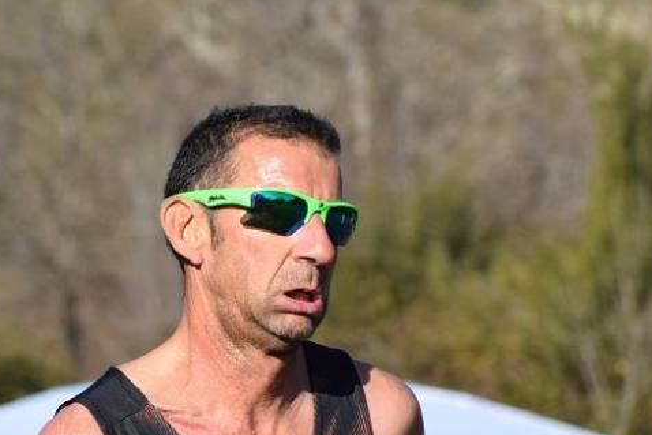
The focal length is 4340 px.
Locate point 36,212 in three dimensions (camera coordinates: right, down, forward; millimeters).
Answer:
(-4318, -82, 64560)

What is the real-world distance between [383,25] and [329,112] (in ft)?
6.95

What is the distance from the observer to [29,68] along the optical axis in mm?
74401

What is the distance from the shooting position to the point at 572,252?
39430mm

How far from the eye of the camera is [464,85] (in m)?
73.5

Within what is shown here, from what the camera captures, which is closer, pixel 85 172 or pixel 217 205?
pixel 217 205

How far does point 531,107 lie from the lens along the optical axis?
74.1 meters

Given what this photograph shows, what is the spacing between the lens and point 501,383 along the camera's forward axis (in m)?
39.0

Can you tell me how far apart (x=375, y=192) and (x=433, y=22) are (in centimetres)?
2680

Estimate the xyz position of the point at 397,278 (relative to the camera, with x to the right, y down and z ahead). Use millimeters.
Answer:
(755, 648, 45771)

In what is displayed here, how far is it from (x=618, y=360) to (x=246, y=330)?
1217 inches

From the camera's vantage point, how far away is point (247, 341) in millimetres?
6177

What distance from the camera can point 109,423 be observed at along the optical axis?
6.01m

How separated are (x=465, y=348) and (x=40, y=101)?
31080 mm

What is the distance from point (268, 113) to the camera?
6.30 m

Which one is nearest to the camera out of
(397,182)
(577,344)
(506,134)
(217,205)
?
(217,205)

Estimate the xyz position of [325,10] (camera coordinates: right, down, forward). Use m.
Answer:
(-0.01, -3.03, 63.54)

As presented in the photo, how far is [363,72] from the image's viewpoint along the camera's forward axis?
202ft

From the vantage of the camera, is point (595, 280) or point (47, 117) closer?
point (595, 280)

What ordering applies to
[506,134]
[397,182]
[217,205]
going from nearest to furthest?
[217,205] < [397,182] < [506,134]

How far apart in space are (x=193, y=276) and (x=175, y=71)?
63.2 m

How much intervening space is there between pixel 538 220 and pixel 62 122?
40.0 ft

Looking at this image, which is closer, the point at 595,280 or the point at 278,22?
the point at 595,280
